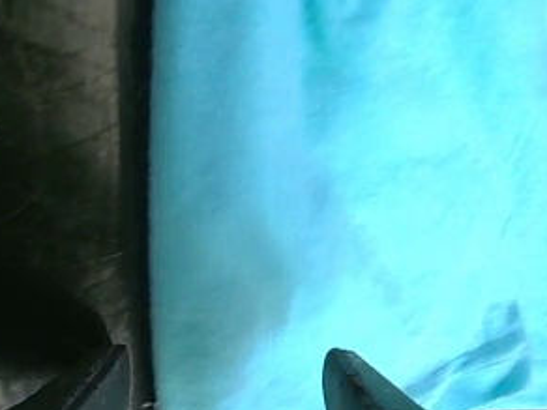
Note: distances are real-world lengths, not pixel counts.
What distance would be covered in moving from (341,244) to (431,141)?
0.032 meters

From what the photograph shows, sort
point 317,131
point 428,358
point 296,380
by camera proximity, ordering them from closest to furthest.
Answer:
point 317,131 → point 296,380 → point 428,358

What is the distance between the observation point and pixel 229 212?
0.443ft

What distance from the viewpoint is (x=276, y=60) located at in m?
0.128

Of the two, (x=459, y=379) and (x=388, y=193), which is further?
(x=459, y=379)

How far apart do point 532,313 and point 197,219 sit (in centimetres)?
13.8

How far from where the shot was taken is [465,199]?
18.7 cm

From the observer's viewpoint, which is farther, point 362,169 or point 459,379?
point 459,379

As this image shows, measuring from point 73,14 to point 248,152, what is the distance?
0.124 feet

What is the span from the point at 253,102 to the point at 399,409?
2.24 inches

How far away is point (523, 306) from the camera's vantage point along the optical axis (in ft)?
0.737

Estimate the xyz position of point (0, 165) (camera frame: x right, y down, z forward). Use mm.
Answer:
(-44, -6, 116)

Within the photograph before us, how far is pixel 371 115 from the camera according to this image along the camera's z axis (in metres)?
0.153

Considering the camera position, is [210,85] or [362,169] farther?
[362,169]

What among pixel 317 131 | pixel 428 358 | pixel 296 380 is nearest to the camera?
pixel 317 131

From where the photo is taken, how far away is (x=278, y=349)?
15.9 cm

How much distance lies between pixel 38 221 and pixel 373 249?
80 millimetres

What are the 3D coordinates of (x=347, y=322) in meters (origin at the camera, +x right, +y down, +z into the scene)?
(0.018, 0.028, 0.174)

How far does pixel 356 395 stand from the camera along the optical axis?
119 millimetres

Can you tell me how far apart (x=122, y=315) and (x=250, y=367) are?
30mm

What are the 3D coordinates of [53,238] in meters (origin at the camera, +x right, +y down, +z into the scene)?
(-0.039, 0.006, 0.127)

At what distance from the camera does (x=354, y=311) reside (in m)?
0.174

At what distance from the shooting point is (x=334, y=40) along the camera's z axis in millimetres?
139
